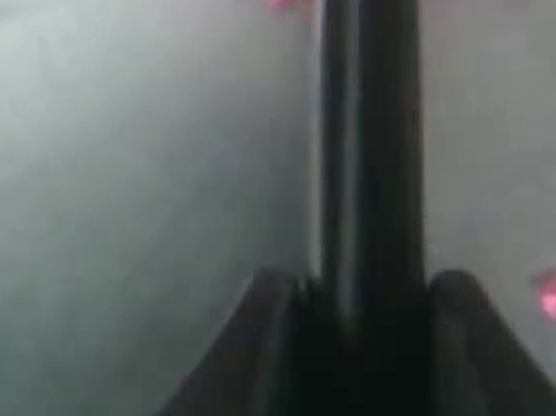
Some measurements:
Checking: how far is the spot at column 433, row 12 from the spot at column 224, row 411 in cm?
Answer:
about 8.5 cm
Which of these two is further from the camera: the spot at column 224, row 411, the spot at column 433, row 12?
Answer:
the spot at column 433, row 12
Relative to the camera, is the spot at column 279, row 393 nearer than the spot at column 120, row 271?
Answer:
yes
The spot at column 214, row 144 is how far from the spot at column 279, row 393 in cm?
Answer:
about 6.3 cm
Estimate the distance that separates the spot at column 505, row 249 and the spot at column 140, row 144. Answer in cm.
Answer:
about 6.1 cm
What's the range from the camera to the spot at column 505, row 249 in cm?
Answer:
about 15.6 cm
